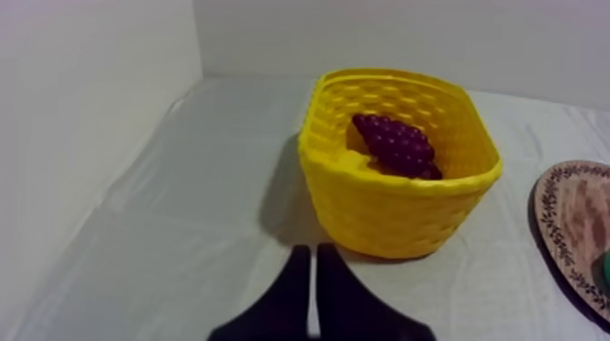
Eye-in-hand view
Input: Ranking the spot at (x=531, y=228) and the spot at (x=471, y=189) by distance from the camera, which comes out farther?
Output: the spot at (x=531, y=228)
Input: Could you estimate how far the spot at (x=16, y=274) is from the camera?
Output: ~28.1cm
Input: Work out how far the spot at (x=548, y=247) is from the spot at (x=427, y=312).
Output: ~15.8cm
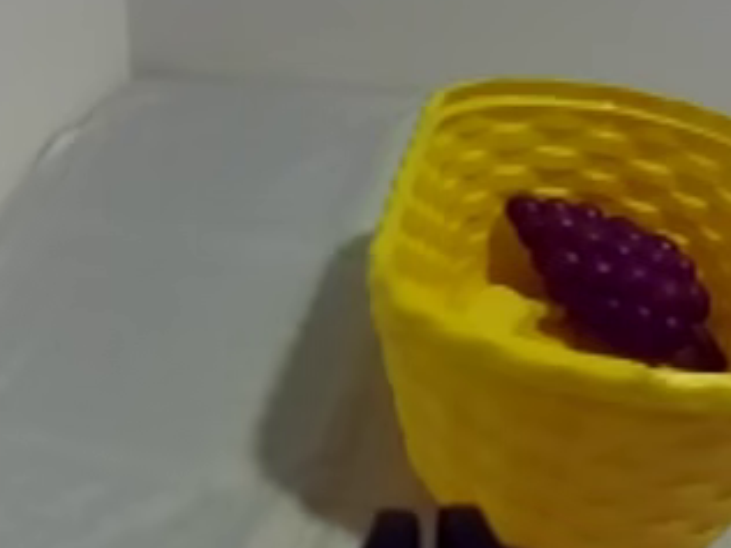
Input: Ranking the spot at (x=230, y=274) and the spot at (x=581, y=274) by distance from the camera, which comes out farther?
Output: the spot at (x=230, y=274)
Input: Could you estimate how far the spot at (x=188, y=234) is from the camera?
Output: ~53.6cm
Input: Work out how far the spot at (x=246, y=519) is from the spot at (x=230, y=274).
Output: ~17.9cm
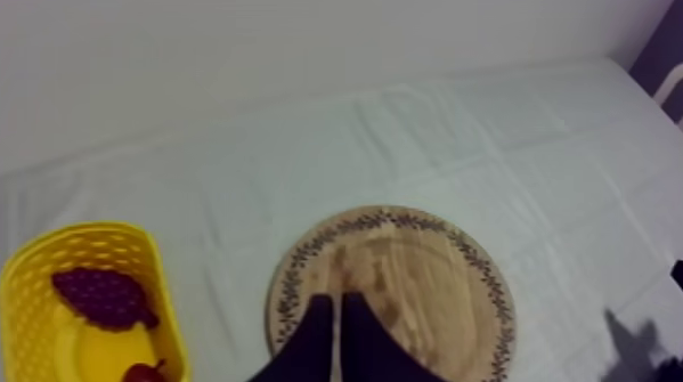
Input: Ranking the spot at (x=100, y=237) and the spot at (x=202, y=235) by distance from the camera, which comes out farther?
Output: the spot at (x=202, y=235)
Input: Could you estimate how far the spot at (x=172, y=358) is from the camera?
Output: ~42.7cm
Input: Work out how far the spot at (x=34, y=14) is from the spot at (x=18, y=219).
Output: ~31.0cm
